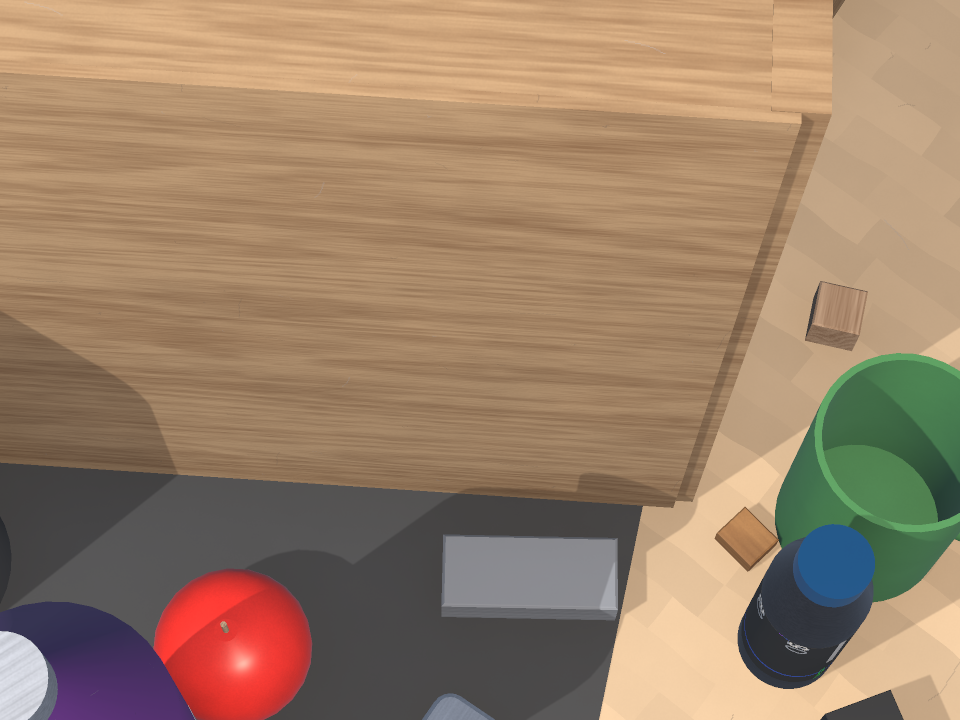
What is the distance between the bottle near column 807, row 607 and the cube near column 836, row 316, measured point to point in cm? 18.6 cm
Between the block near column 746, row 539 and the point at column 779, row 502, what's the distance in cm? 2.3 cm
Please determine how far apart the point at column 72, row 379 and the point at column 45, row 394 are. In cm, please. 2.5 cm
